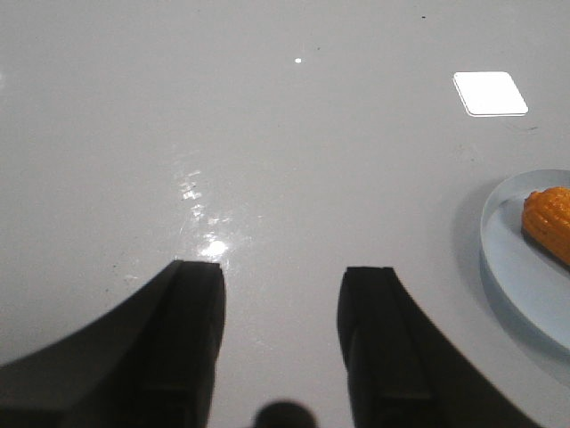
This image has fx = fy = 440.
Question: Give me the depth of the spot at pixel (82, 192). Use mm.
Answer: around 398 millimetres

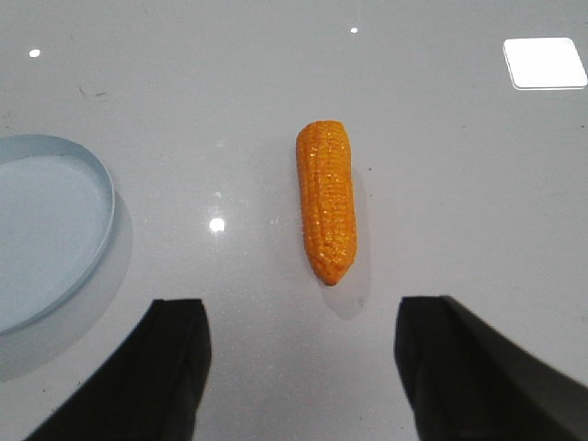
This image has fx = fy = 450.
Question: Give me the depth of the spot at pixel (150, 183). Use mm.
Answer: around 393 millimetres

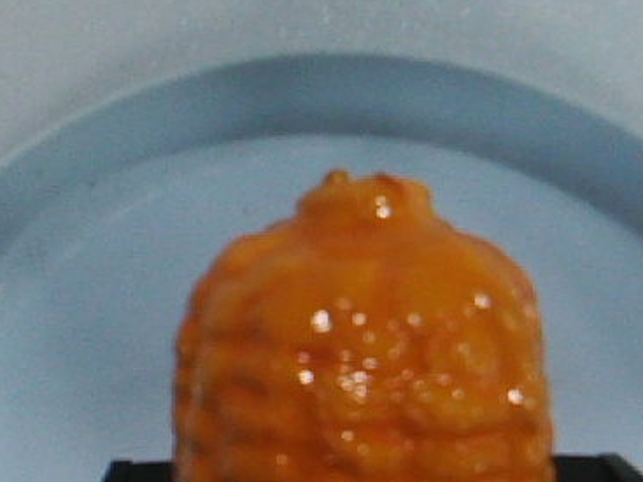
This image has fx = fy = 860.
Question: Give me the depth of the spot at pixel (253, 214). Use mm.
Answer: around 160 millimetres

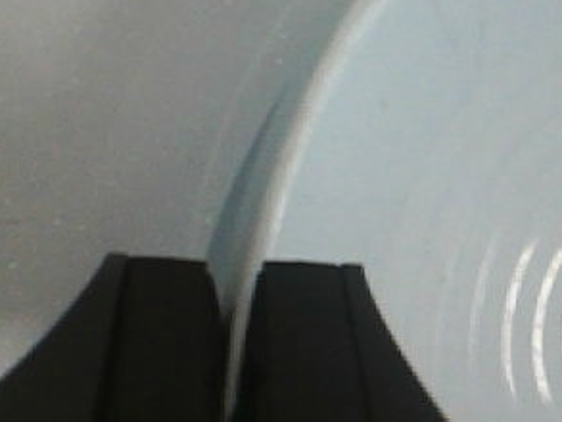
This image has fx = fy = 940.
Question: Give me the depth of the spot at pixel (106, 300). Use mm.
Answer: around 101 millimetres

